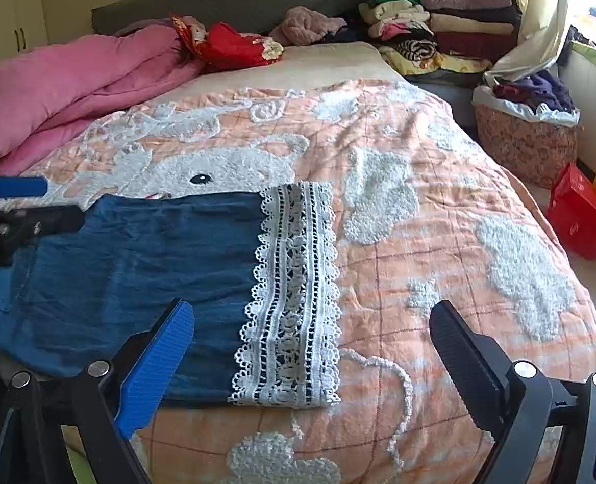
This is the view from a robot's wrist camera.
further back: point [513, 138] or point [148, 433] = point [513, 138]
floral basket (x, y) = [524, 144]
est. distance point [307, 0] to point [159, 177] (mm) = 1879
